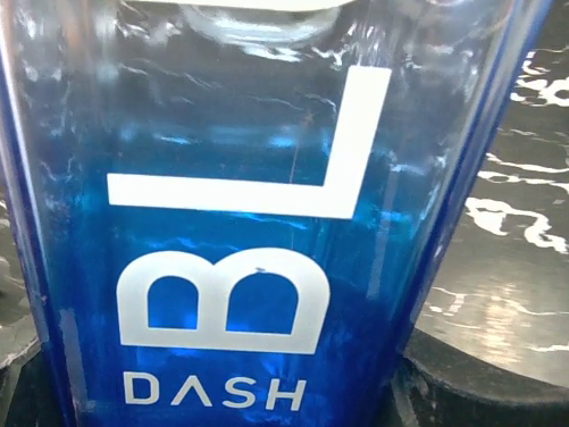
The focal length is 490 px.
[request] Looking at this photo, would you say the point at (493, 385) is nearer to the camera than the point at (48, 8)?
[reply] no
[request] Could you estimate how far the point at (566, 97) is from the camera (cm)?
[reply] 36.5cm
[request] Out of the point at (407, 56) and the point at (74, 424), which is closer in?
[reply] the point at (407, 56)
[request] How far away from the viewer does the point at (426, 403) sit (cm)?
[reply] 7.6cm
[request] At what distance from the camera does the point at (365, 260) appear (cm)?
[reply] 6.6cm
